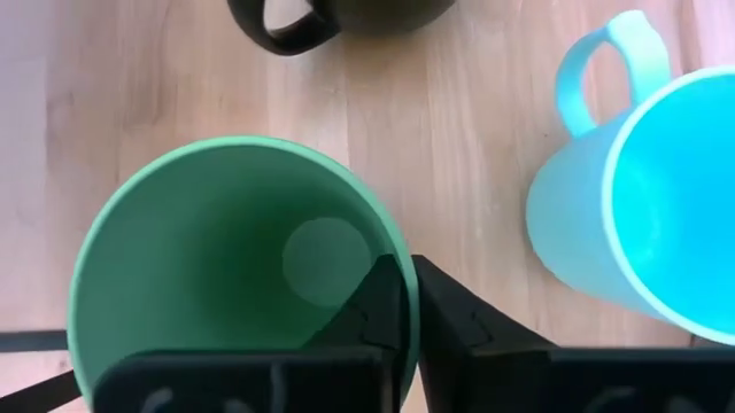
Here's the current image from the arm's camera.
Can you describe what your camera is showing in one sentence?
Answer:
A green cup is seen from above near black gripper fingers, with a light blue mug and a dark mug also on a light wooden surface.
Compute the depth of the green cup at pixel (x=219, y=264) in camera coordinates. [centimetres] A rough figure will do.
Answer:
Around 14 cm.
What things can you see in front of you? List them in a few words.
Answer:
Green cup, light blue mug, dark mug, wooden surface, black gripper
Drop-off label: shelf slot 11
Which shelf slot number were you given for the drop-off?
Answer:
The drop-off is shelf slot 11.
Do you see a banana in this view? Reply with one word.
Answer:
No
